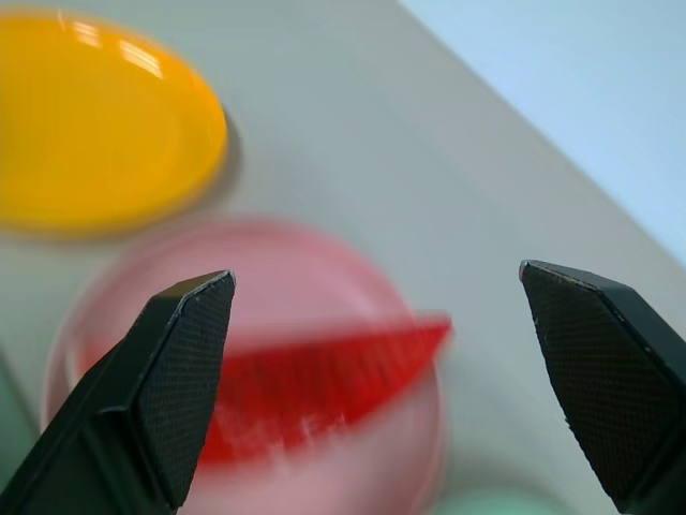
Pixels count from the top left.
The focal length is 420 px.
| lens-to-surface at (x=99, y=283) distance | 0.22 meters |
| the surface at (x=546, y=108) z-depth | 0.53 meters |
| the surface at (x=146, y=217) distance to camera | 0.25 meters |
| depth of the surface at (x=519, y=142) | 0.53 meters |
